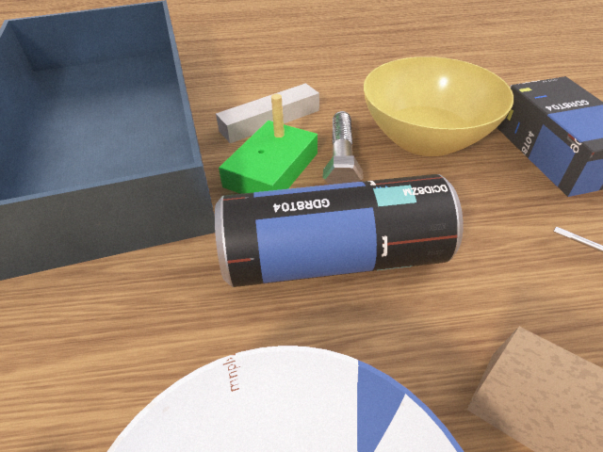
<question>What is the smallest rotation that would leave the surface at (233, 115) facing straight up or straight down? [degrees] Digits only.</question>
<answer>0</answer>
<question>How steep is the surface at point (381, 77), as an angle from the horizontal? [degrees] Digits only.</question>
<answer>71</answer>
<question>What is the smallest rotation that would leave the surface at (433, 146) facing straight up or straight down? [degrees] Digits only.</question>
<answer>57</answer>
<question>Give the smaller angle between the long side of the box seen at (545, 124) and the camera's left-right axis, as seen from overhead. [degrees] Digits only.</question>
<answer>76</answer>
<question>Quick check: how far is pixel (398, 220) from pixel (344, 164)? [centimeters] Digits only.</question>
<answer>8.4</answer>
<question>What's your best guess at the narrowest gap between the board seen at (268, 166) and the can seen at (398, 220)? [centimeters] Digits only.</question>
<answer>2.9</answer>
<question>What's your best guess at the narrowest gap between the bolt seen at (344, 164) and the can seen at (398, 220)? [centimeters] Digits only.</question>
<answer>3.3</answer>
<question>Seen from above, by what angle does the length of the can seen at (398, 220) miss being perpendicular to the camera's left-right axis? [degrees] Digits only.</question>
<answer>84</answer>
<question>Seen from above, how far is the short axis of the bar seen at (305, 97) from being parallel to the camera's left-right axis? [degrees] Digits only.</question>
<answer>59</answer>
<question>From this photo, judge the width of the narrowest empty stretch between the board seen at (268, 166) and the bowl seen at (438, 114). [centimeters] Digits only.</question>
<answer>4.4</answer>
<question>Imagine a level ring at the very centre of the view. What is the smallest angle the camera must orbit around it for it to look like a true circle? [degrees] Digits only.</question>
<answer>44</answer>
